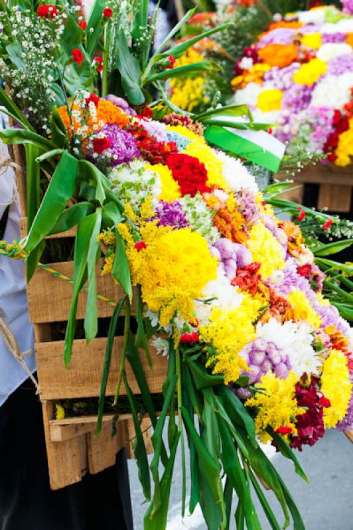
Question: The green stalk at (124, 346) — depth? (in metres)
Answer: About 1.88m.

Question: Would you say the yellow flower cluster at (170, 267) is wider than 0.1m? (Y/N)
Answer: Y.

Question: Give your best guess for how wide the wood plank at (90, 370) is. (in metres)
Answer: About 0.10m.

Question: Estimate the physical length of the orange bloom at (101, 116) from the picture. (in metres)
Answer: About 0.12m.

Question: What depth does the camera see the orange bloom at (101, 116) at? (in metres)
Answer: About 1.97m.

